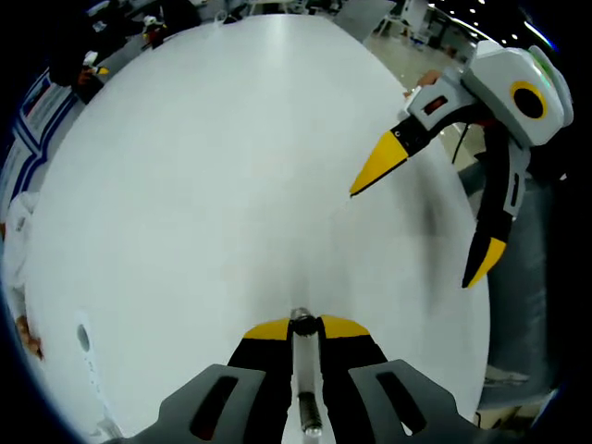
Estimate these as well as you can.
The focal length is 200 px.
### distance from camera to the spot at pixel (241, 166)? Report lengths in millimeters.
about 209 millimeters

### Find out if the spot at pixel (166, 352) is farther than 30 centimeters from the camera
no

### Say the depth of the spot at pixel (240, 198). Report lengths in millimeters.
about 196 millimeters

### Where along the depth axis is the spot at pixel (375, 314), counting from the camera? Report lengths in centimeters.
about 17 centimeters

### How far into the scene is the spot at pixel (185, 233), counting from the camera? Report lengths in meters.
about 0.18 meters

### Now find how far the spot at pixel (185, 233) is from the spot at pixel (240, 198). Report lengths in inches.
about 3 inches

